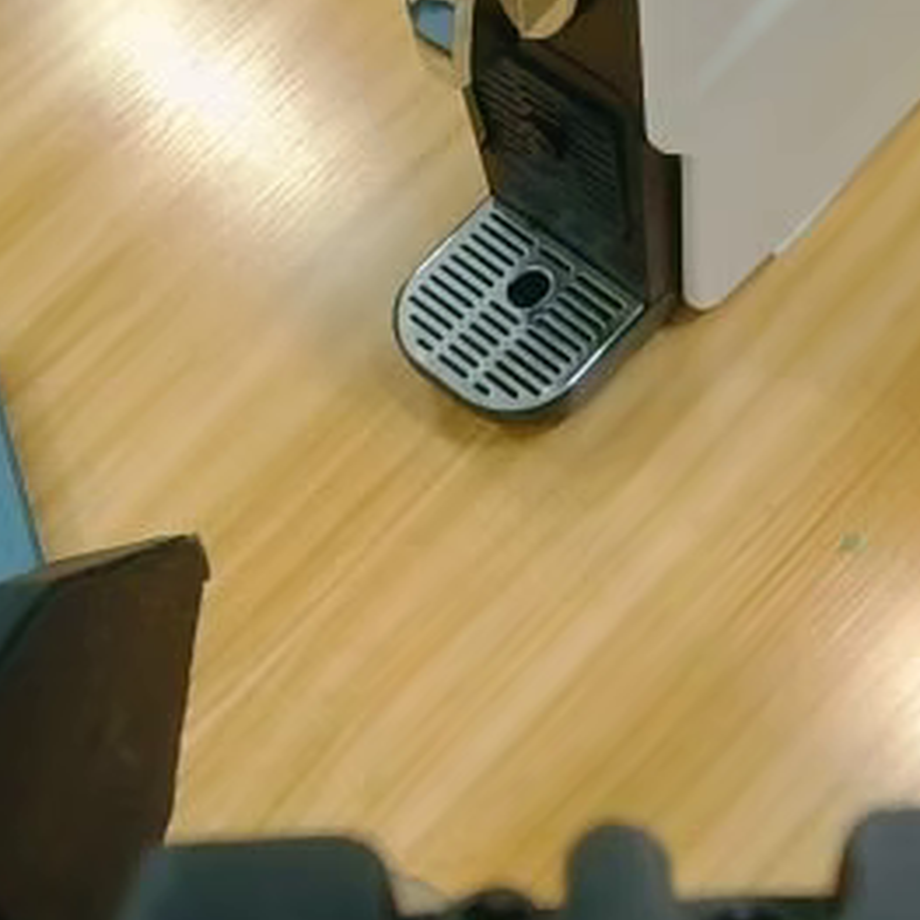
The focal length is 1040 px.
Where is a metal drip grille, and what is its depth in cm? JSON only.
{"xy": [505, 316], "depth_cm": 40.3}
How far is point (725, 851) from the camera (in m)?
0.357
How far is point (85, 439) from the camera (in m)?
0.427
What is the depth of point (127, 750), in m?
0.102
